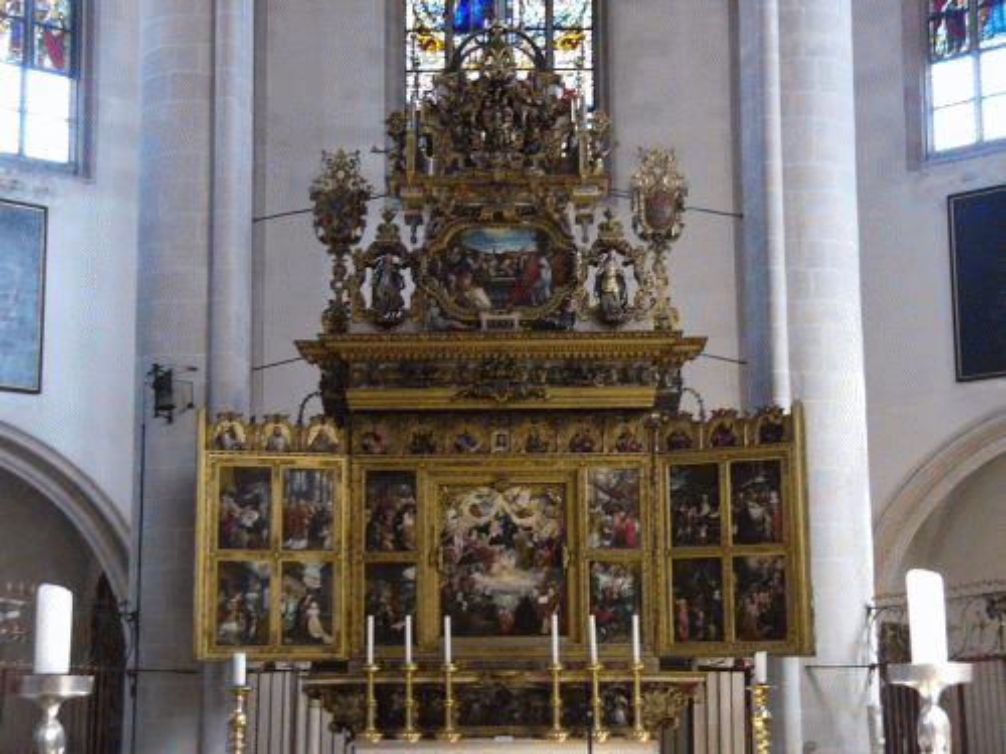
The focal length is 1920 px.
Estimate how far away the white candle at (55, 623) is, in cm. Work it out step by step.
Edge pixels: (55, 584), (51, 674)
Real size ≈ 27.8 cm
Apparent size = √((55 − 51)² + (674 − 584)²) = 90 px
Depth = focal length × real size ÷ apparent size = 1920 × 27.8 ÷ 90 = 593.1 cm
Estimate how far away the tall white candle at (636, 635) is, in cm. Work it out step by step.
Edge pixels: (635, 613), (636, 665)
Real size ≈ 37.4 cm
Apparent size = √((636 − 635)² + (665 − 613)²) = 52 px
Depth = focal length × real size ÷ apparent size = 1920 × 37.4 ÷ 52 = 1380.9 cm
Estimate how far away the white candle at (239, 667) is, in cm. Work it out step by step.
Edge pixels: (239, 652), (238, 686)
Real size ≈ 24.3 cm
Apparent size = √((239 − 238)² + (686 − 652)²) = 34 px
Depth = focal length × real size ÷ apparent size = 1920 × 24.3 ÷ 34 = 1372.2 cm
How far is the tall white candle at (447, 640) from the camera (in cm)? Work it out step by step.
Edge pixels: (447, 615), (447, 666)
Real size ≈ 37.1 cm
Apparent size = 666 − 615 = 51 px
Depth = focal length × real size ÷ apparent size = 1920 × 37.1 ÷ 51 = 1396.7 cm
